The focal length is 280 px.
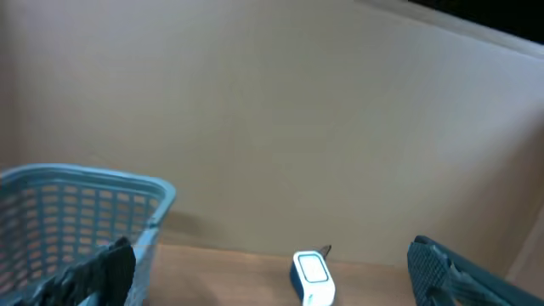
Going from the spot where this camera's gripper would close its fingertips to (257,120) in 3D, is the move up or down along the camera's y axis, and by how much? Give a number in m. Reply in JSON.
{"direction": "up", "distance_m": 0.121}

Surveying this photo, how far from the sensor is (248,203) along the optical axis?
2.622 ft

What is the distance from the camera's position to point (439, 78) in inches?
28.77

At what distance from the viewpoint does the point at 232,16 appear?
0.637 m

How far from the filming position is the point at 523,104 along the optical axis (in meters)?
0.777

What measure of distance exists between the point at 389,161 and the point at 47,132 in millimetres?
913

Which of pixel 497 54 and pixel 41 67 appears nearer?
pixel 41 67

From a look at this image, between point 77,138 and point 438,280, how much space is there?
0.828 m

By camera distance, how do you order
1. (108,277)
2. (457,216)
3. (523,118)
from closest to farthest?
(108,277) < (523,118) < (457,216)

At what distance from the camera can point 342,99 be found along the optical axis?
72.5cm

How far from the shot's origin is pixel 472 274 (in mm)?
67

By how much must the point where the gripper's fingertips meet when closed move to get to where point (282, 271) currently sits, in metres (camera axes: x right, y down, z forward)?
(0.027, 0.312, 0.712)

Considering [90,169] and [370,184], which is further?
[370,184]

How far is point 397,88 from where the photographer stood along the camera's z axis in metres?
0.728

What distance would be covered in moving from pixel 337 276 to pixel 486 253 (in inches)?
21.96

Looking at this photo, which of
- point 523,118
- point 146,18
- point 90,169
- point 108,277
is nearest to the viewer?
point 108,277

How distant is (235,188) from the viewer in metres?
0.779

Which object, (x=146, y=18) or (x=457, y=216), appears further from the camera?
(x=457, y=216)

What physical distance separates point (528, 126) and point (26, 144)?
4.514 feet

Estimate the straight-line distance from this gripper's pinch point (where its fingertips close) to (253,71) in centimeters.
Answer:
63.4

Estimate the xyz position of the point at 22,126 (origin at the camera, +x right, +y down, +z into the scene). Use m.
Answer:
(-0.620, -0.068, 0.674)

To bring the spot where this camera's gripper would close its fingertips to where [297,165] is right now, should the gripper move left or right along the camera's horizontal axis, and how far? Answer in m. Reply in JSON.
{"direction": "right", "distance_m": 0.069}

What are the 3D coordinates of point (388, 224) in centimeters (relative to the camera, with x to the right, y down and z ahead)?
(36.5, 22.5, 86.9)

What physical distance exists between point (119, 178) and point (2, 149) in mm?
403

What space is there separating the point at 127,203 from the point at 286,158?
1.320 feet

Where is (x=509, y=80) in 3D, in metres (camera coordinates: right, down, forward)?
(0.649, -0.202, 0.750)

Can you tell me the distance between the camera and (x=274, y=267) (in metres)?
0.817
